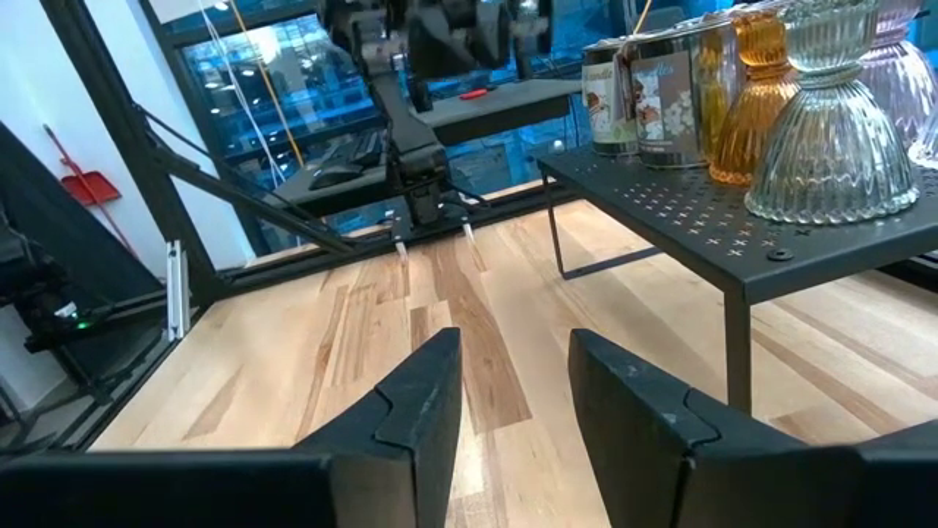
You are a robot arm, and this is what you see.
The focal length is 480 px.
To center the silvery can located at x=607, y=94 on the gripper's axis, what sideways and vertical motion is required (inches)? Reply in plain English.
The in-plane displacement from the gripper axis to the silvery can located at x=607, y=94 amounts to 3.5 inches to the right and 2.0 inches up.
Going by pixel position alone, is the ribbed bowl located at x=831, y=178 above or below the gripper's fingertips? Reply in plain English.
In the image, the ribbed bowl located at x=831, y=178 is above the gripper's fingertips.
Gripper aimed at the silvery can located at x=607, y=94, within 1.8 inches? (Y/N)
N
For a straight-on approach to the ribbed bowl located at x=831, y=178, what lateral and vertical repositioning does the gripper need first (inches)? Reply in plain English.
Move the gripper 5.6 inches to the right and 0.8 inches up.
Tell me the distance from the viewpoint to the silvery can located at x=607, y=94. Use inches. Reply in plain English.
About 14.5 inches.
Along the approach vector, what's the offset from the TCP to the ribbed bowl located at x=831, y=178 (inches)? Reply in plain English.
4.3 inches more.
